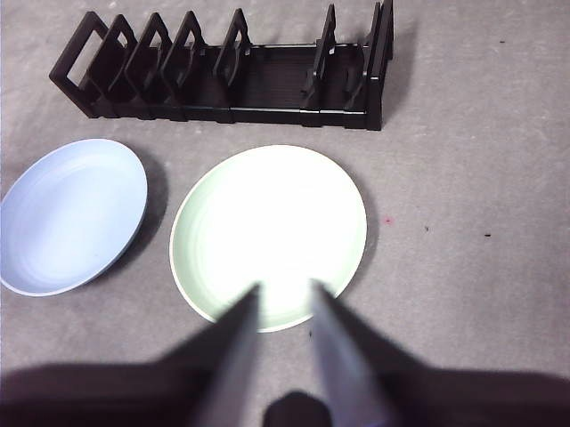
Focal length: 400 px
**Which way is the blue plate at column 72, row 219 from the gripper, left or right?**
left

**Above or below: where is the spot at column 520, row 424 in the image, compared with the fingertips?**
below

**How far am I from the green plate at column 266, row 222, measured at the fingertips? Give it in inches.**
approx. 11.6 inches

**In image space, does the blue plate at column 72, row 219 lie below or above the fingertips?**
above

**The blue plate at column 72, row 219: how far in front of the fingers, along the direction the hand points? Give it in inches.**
approx. 13.0 inches

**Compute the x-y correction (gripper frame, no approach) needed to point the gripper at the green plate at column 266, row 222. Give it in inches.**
left by 1.0 inches, down by 3.6 inches

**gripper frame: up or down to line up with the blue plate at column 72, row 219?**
down

